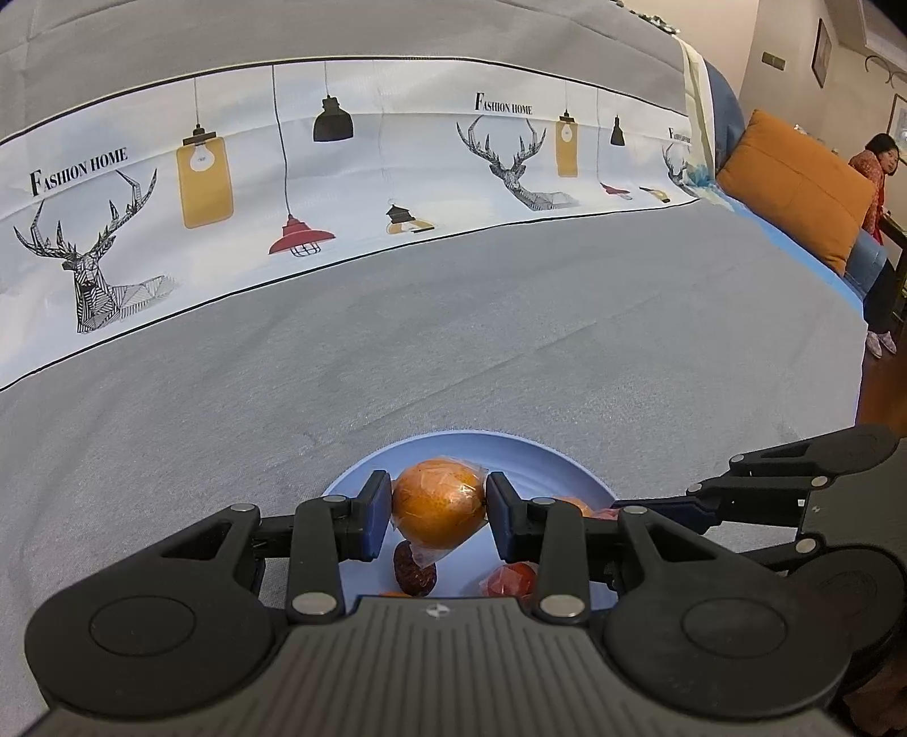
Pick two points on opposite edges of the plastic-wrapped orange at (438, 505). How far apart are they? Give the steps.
Actual span ~ 3.3 cm
Edges: (438, 458), (438, 549)
Span in the image = 549 - 458 = 91 px
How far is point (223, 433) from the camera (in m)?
0.271
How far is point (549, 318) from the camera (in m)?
0.412
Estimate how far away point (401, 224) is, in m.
0.515
